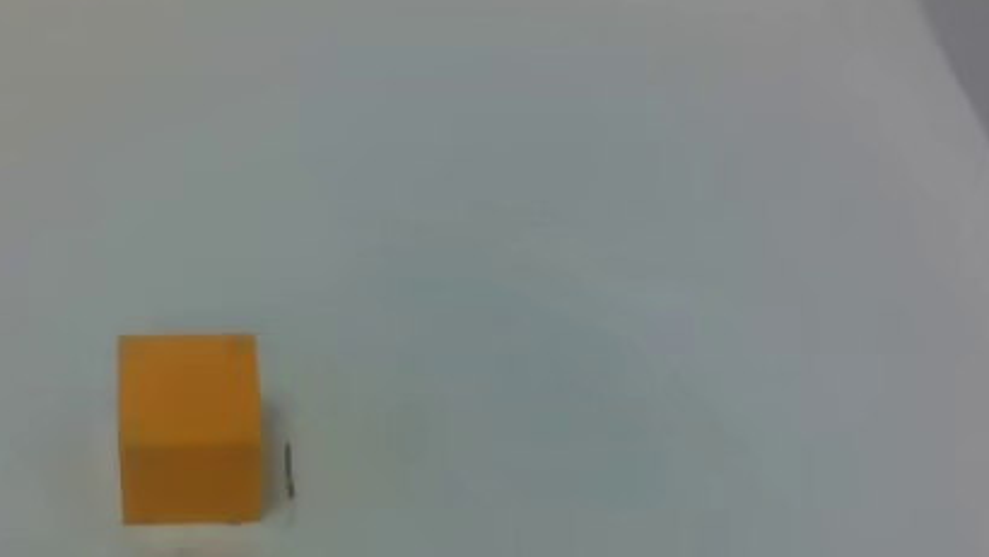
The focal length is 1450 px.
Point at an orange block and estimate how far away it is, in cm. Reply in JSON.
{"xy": [189, 399], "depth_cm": 40.1}
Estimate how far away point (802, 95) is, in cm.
57.4
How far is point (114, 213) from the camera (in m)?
0.50
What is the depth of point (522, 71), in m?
0.57
